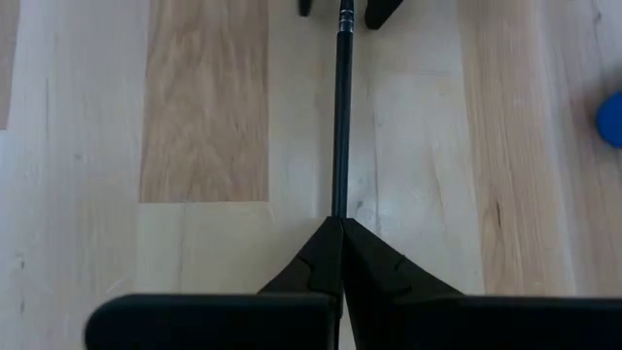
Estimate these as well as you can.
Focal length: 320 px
[request] Depth reading at pixel (472,106)? [centimeters]
[reply] 14.0
[request] depth of pixel (73,332)
[centimeters]
[reply] 10.4
[request] How far is pixel (291,122) located from pixel (337,77)? [centimeters]
[reply] 2.5
[request] Find the depth of pixel (291,122). [centimeters]
[reply] 12.5
[request] Calculate the distance from pixel (498,183) to pixel (467,161). [centimeters]
[reply] 1.7
[request] How far off is pixel (498,183) from whoever took this picture? [centimeters]
[reply] 13.6
[request] What's the distance from my viewpoint to pixel (337,77)? [centimeters]
[reply] 12.2
